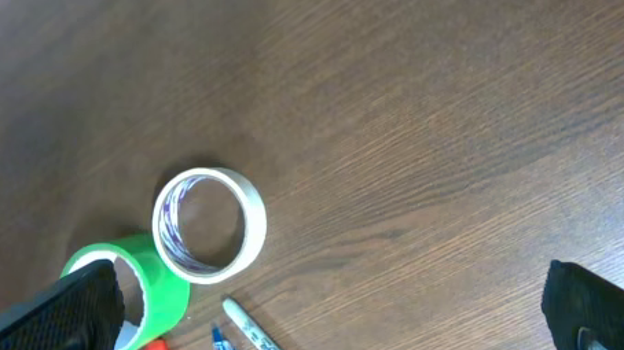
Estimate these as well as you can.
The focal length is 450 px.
Q: If I tell a helper to swap the green tape roll at column 165, row 290 with the marker at column 265, row 346, in which direction would they carry the green tape roll at column 165, row 290 across the image, left or right?
A: Right.
Q: To line the green tape roll at column 165, row 290 up horizontally with the marker at column 265, row 346 in the image, which way should it slide, left or right?
A: Right.
